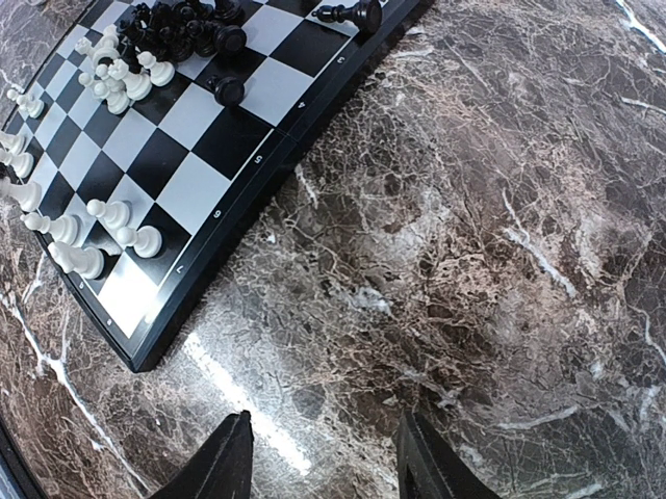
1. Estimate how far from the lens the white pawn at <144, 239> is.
15.9 cm
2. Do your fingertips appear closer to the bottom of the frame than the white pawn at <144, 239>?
Yes
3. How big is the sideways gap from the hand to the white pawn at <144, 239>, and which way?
Left 8.8 cm
